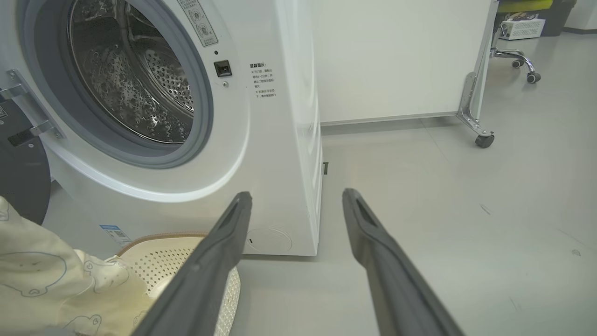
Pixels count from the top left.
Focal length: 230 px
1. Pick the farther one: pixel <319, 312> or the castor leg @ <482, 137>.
I'd go with the castor leg @ <482, 137>.
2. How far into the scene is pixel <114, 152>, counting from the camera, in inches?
Its depth is about 17.8 inches.
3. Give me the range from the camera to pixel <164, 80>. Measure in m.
Depth: 0.634 metres.
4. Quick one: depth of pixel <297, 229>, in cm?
Looks like 49.0 centimetres.
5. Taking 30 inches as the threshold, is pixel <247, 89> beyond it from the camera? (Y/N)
N
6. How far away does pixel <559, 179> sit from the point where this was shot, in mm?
The depth is 644 millimetres.
